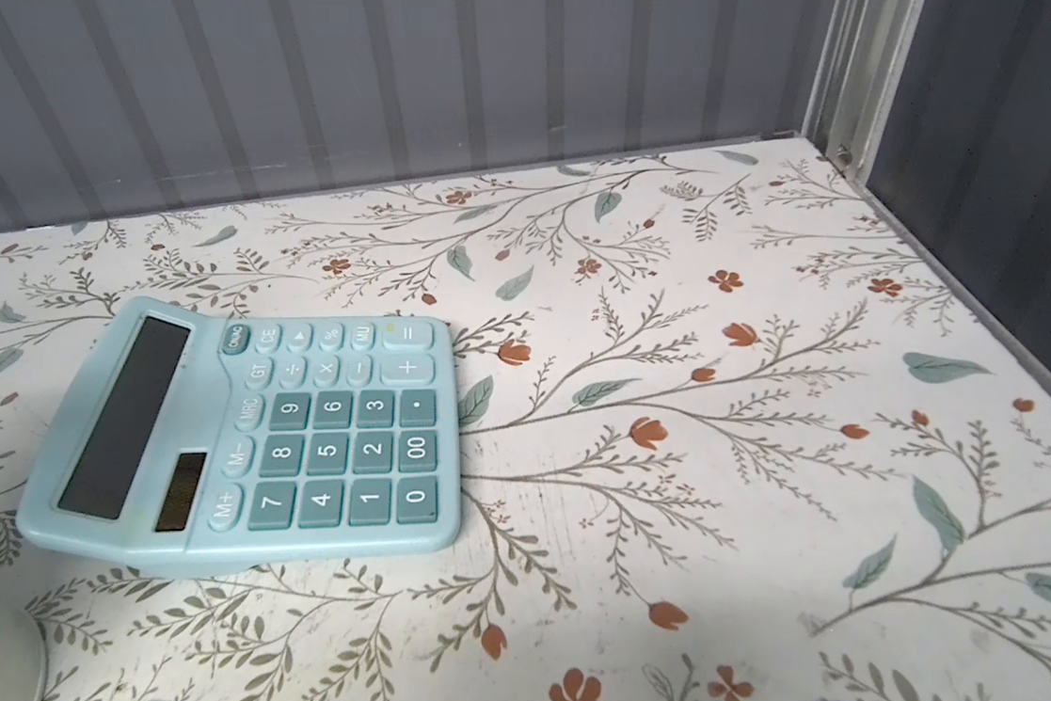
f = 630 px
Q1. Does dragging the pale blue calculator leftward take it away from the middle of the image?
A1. yes

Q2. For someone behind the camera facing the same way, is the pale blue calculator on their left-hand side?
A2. yes

